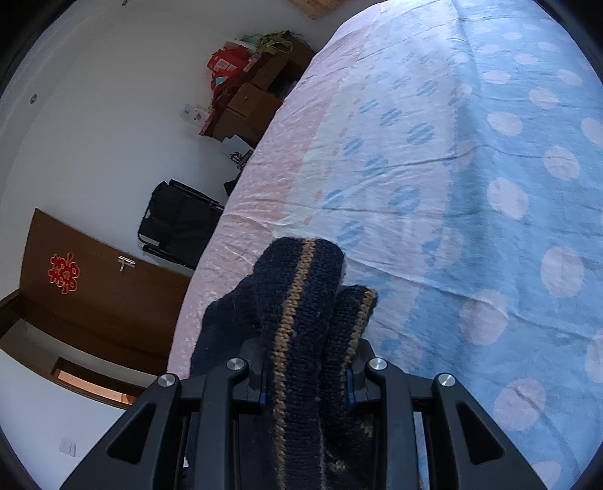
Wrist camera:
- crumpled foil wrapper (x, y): No crumpled foil wrapper in this image
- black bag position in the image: 176,218
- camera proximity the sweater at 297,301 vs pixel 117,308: sweater at 297,301
